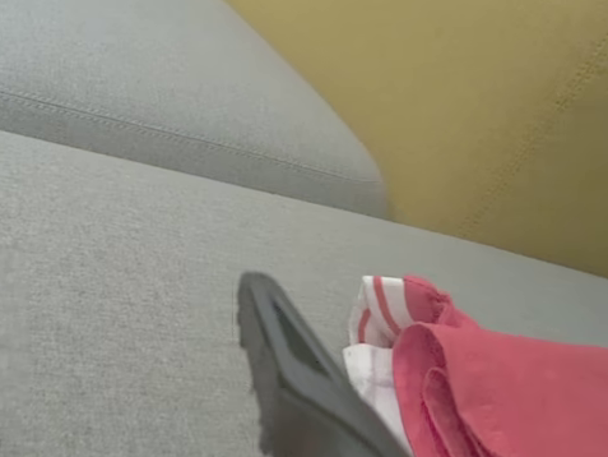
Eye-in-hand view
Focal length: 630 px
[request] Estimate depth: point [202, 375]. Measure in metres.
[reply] Roughly 0.246 m
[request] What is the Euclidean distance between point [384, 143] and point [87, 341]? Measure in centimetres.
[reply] Roughly 65.9 cm
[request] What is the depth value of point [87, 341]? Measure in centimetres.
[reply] Roughly 23.0 cm
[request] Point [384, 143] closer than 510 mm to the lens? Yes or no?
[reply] No
